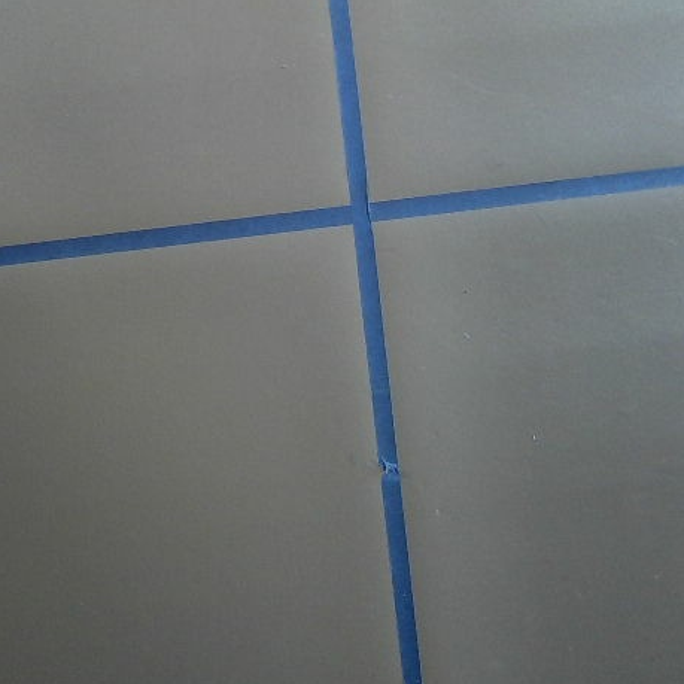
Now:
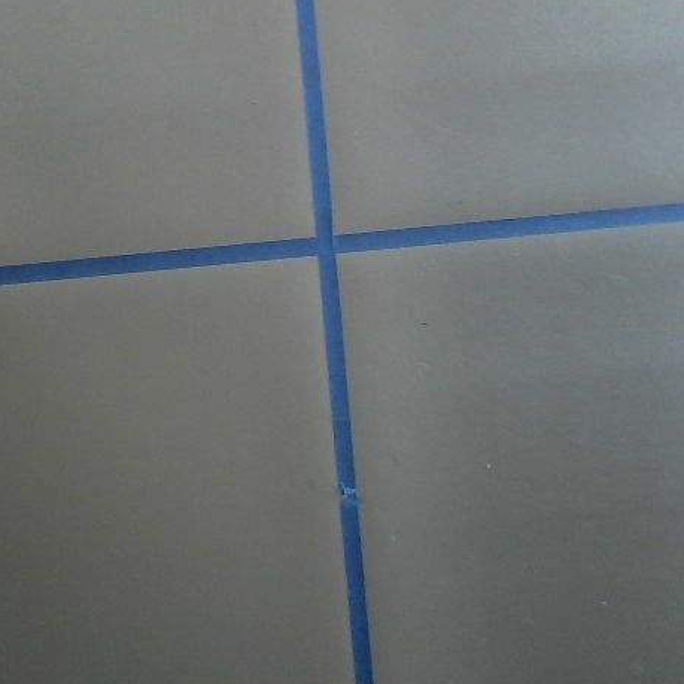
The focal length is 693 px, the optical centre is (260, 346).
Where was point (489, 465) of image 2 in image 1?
[535, 437]
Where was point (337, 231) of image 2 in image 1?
[373, 198]
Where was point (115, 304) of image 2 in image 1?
[146, 280]
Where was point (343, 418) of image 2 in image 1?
[383, 391]
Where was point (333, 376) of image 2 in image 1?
[371, 348]
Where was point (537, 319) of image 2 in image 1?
[582, 285]
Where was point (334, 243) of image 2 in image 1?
[370, 211]
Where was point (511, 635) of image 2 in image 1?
[560, 611]
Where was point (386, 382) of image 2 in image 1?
[427, 353]
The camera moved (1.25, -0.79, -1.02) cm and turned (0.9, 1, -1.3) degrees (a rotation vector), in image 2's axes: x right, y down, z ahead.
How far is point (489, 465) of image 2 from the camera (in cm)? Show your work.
Match in image 1: (535, 437)
Lens distortion: small
Without the rotation = (535, 437) rotated by (-0.9, -1, 1.3) degrees = (519, 454)
Shift in x = 519 − 489 = 30 px
Pixels from centre = 519 − 260 = 259 px
Depth = (focal length × move right − pixels from centre × move ahead) ÷ shift = (693 × 1.25 − 259 × (-1.02)) ÷ 30 = (866.25 − (-264.18)) ÷ 30 = 1130.43 ÷ 30 = 37.7 cm
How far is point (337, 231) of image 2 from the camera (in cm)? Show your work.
Match in image 1: (373, 198)
Lens distortion: small
Without the rotation = (373, 198) rotated by (-0.9, -1, 1.3) degrees = (363, 212)
Shift in x = 363 − 337 = 26 px
Pixels from centre = 363 − 260 = 103 px
Depth = (focal length × move right − pixels from centre × move ahead) ÷ shift = (693 × 1.25 − 103 × (-1.02)) ÷ 26 = (866.25 − (-105.06)) ÷ 26 = 971.31 ÷ 26 = 37.4 cm
